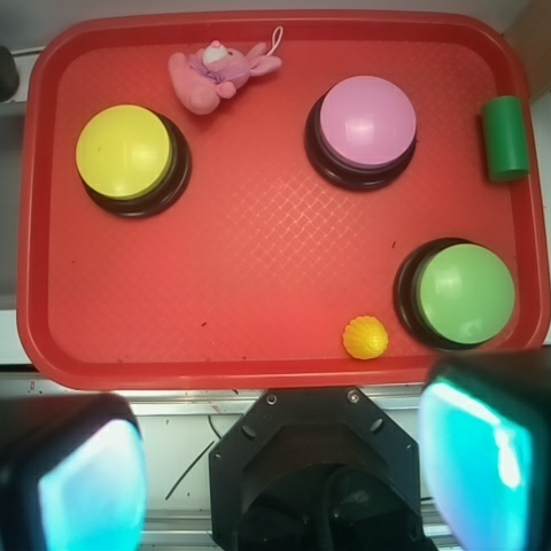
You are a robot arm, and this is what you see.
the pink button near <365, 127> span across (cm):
7.2
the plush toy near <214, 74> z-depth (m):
0.283
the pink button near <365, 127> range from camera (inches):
10.9
